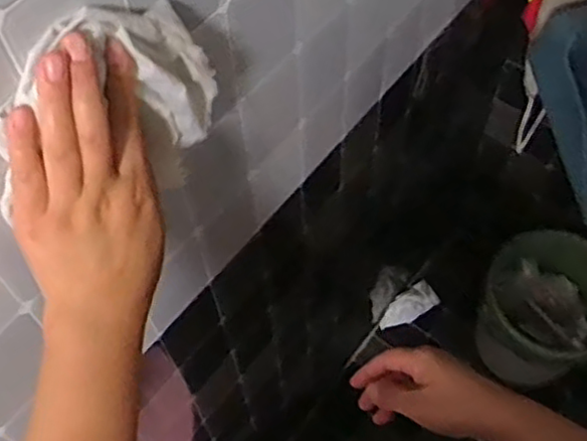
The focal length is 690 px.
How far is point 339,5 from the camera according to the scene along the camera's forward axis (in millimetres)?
610

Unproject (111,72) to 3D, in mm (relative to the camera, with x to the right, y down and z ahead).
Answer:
(-103, -83, 388)

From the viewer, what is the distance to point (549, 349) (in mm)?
1265

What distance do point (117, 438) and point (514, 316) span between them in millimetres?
1079

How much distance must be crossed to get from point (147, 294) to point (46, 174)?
3.61 inches

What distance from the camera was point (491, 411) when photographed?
54.1 cm

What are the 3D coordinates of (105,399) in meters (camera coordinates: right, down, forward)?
(-0.102, 0.097, 0.373)

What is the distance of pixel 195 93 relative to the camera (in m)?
0.457

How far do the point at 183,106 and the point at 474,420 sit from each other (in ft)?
1.074

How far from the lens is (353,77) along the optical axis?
27.57 inches

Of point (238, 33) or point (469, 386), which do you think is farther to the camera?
point (469, 386)

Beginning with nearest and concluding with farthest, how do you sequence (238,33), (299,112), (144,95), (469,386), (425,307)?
(144,95) → (238,33) → (469,386) → (299,112) → (425,307)

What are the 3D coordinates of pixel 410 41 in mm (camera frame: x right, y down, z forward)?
(130, -198, 778)

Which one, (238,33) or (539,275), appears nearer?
(238,33)

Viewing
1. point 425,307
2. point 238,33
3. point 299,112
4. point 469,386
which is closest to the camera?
point 238,33

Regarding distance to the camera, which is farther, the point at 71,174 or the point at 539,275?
the point at 539,275

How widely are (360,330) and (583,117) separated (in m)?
0.791

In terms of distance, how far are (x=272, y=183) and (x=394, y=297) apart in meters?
0.951

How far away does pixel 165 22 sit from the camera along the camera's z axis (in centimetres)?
41.1

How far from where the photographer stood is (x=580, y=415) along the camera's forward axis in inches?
57.87

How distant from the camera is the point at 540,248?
1410 millimetres

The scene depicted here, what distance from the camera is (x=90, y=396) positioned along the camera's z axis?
368 mm

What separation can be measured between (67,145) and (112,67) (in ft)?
0.175
